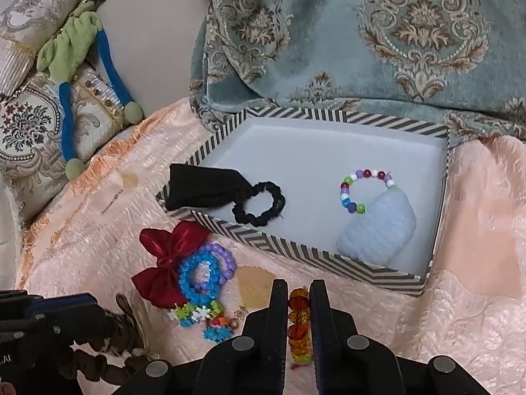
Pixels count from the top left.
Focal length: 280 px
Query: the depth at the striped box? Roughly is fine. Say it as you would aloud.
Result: twenty-one centimetres
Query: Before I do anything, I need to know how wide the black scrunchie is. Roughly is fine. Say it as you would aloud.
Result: six centimetres
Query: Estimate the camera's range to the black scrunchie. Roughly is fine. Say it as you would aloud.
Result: thirty-two centimetres
